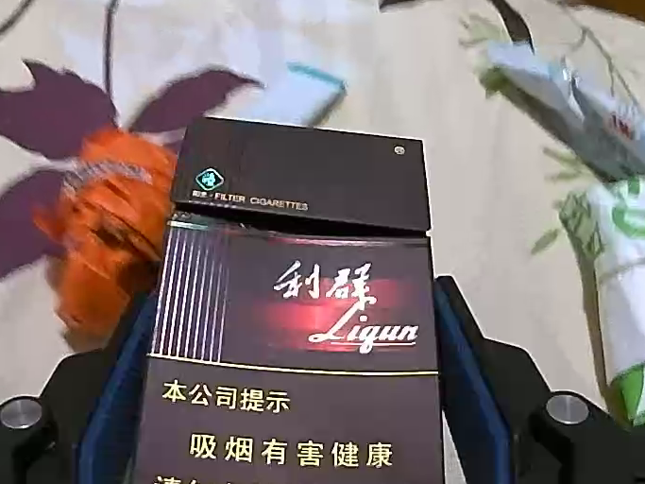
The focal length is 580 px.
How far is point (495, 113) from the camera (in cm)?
22.9
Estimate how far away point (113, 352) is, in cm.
9.1
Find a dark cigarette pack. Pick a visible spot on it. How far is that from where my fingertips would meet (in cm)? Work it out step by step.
Where the fingertips would meet: pixel (291, 307), depth: about 13.1 cm
Dark cigarette pack: pixel (291, 401), depth: about 9.5 cm
Forward = object depth - fingertip depth = 9.5 - 13.1 = -3.6 cm
Right of the fingertips: about 0.0 cm
Down from the fingertips: about 0.8 cm
Total distance = sqrt(forward^2 + right^2 + down^2) = sqrt((-3.6)^2 + 0.0^2 + 0.8^2) = 3.7 cm
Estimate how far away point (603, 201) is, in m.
0.177
